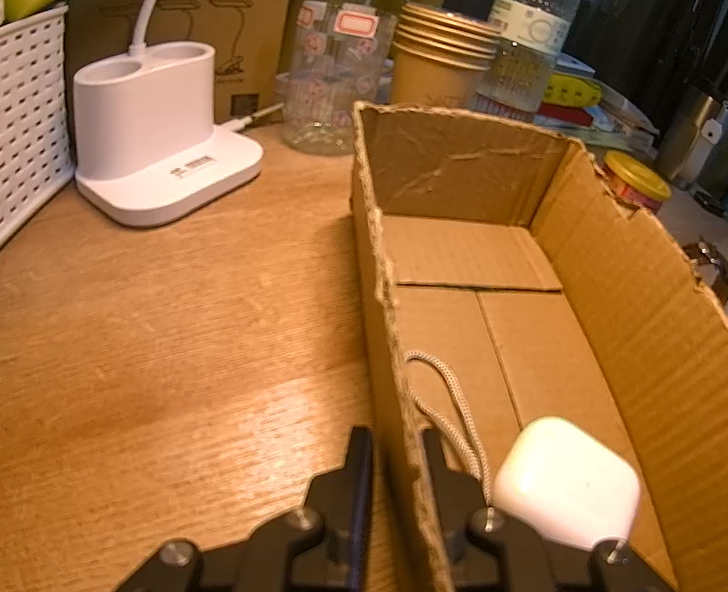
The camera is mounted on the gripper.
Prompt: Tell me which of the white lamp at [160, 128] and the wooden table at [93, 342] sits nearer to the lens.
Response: The wooden table.

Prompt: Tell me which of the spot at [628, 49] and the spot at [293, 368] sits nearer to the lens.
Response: The spot at [293, 368].

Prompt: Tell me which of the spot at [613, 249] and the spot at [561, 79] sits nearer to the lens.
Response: The spot at [613, 249].

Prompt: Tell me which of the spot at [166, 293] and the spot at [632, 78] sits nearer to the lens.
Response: The spot at [166, 293].

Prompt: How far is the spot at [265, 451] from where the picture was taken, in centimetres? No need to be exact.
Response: 12 centimetres.

